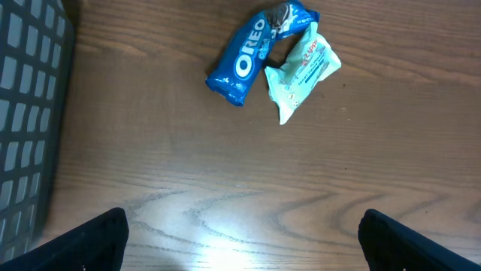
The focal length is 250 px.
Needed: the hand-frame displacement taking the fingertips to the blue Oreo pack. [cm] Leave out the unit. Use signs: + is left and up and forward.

[-5.3, 6.7, 28.0]

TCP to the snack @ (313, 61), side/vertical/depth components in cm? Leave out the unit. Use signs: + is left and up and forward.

[-9.3, 1.9, 26.0]

